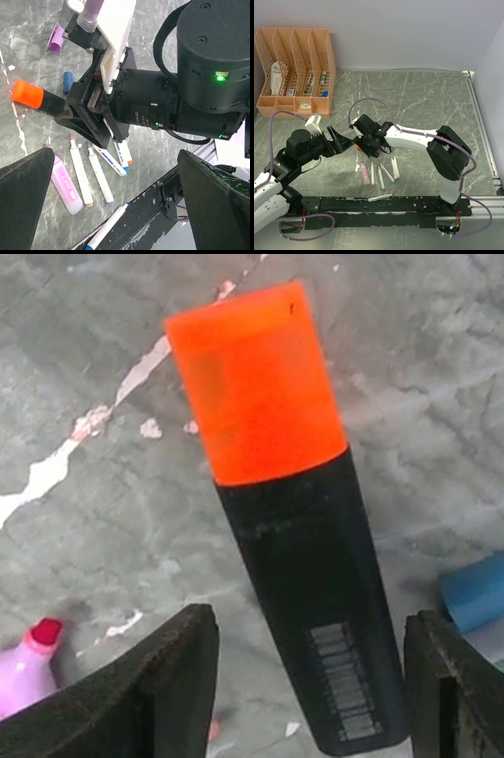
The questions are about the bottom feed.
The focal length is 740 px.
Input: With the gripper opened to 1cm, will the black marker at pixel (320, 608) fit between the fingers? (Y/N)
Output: N
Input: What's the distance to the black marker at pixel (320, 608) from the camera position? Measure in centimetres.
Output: 14.9
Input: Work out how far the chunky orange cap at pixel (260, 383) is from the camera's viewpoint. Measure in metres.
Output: 0.129
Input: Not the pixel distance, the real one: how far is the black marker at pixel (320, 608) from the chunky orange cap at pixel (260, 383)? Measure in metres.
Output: 0.047
